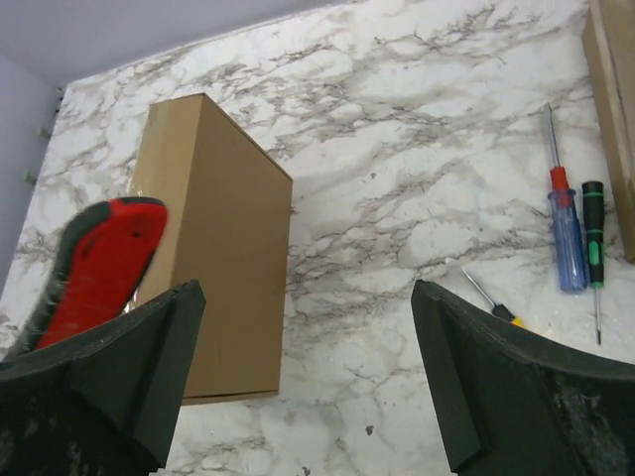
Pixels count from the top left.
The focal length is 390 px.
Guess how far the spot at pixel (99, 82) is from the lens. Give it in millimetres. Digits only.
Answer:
742
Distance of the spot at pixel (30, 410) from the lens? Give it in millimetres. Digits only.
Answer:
63
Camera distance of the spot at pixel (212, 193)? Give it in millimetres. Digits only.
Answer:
346
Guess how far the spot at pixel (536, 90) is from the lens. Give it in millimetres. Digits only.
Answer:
419
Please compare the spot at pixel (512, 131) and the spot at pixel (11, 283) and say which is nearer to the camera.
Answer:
spot at pixel (512, 131)
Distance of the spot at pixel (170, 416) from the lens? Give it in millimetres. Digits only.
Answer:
118
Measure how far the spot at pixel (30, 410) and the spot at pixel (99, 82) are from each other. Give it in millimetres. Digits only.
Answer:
846
